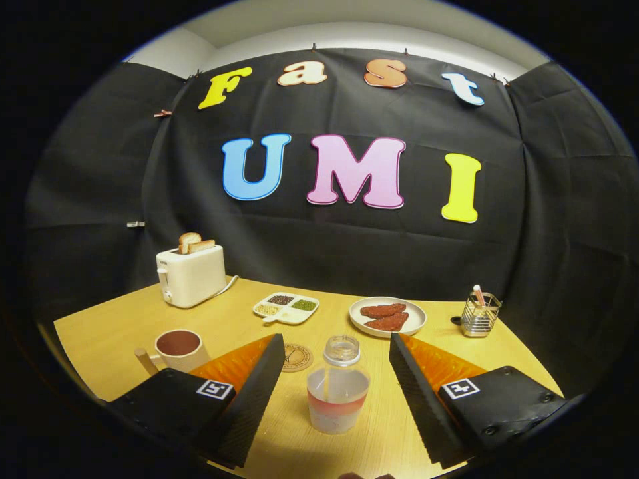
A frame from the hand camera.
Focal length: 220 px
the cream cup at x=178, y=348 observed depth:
0.235 m.
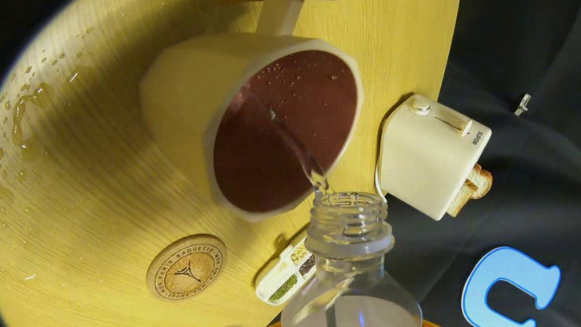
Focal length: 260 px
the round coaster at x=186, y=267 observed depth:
0.218 m.
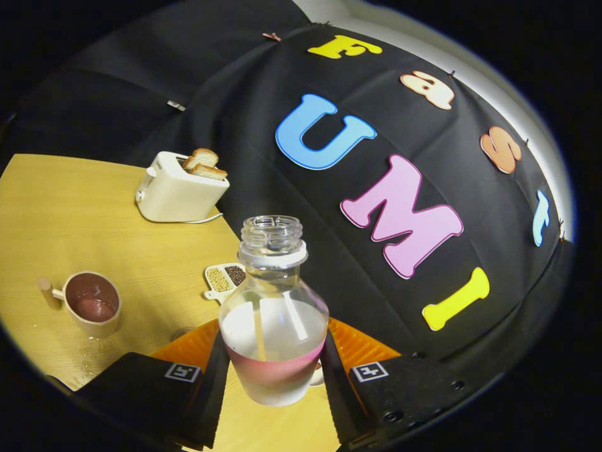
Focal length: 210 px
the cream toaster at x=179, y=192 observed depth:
0.391 m.
